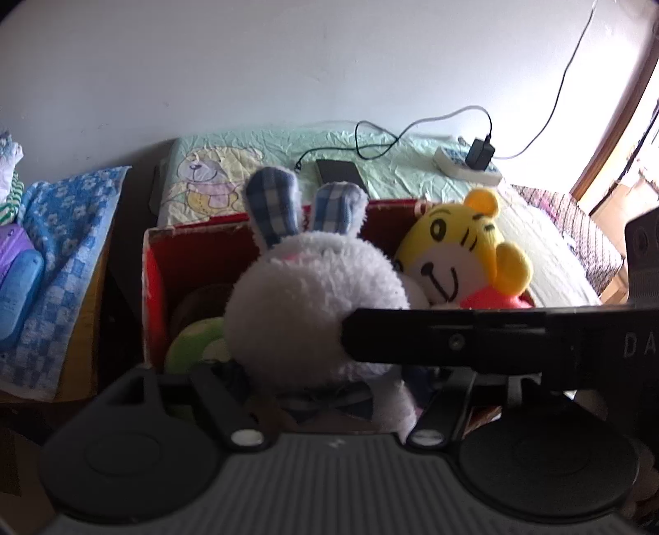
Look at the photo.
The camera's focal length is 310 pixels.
- Quick one: depth of point (162, 132)? In centimeters, please.
= 48.7
- Please compute the straight-line distance between point (460, 345) and point (362, 61). In centimeters, please.
= 63.2
- Answer this for the image: point (436, 247) closer to the camera than point (358, 366)? (Y/N)
= N
- Point (444, 169) is how far from the camera? In centimeters, please.
= 61.6
- From the camera's viewpoint, is point (362, 61) closer in than point (380, 400)? (Y/N)
= N
